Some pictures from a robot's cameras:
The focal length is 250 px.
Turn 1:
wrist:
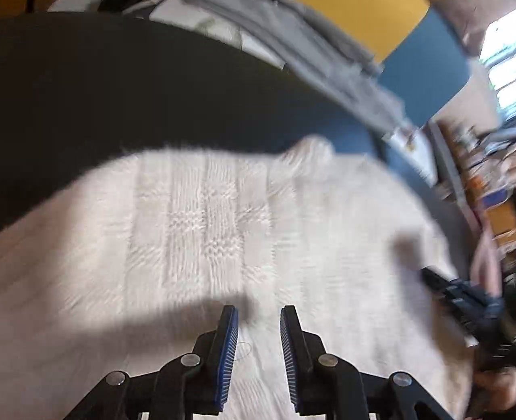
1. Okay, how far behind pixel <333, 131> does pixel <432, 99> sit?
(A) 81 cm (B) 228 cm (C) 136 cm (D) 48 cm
(D) 48 cm
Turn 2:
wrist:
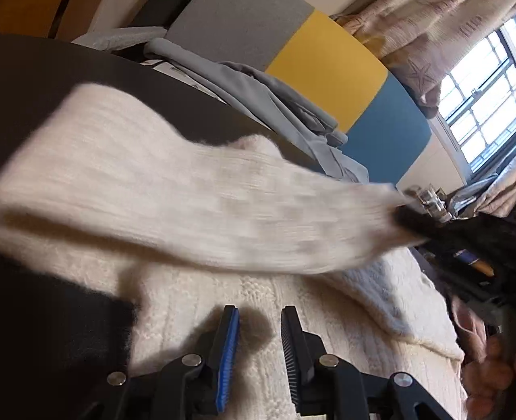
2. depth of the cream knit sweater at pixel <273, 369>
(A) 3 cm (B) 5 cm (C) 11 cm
(C) 11 cm
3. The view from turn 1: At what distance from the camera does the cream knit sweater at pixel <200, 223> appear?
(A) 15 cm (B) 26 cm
(A) 15 cm
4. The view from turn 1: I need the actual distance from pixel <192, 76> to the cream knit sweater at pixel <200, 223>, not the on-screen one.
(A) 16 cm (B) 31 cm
(A) 16 cm
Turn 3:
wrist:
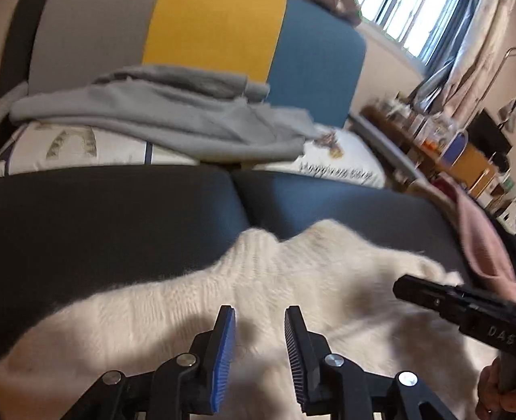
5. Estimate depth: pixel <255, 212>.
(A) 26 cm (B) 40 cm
(A) 26 cm
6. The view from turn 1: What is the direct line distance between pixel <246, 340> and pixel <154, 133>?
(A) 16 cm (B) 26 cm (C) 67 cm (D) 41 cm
(A) 16 cm
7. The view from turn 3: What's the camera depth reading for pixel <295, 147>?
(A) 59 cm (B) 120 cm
(A) 59 cm
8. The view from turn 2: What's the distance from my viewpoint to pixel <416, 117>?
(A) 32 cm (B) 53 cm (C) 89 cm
(C) 89 cm
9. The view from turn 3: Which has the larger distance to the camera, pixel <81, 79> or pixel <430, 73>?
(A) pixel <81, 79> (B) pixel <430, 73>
(B) pixel <430, 73>
